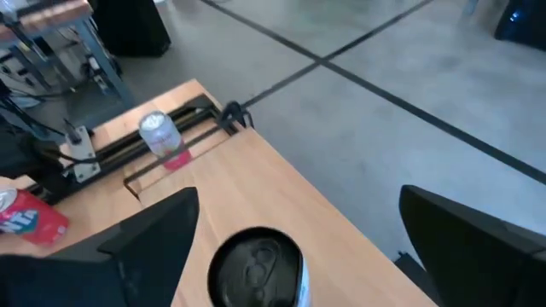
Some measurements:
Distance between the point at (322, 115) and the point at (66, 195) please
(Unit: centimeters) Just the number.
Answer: 139.3
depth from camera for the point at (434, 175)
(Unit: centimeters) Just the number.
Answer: 133.7
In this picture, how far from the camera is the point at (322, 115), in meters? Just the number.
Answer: 1.718
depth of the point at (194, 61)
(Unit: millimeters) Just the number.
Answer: 2398
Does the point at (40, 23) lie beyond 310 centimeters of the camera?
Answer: No.
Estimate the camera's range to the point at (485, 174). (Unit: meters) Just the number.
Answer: 1.299
